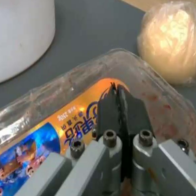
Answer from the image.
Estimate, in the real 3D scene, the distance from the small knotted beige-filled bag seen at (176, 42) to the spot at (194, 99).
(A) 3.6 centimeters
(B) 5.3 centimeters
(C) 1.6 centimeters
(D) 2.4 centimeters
B
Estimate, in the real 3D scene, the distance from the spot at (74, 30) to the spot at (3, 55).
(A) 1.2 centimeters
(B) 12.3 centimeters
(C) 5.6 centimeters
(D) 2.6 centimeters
B
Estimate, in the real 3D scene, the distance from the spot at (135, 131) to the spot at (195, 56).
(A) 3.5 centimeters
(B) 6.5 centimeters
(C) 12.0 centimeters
C
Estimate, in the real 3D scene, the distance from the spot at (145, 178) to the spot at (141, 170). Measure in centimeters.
0.5 centimeters
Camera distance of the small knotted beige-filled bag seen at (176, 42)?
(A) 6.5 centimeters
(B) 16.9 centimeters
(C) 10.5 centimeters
B
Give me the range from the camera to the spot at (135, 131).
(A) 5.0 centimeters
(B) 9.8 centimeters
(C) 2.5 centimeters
B
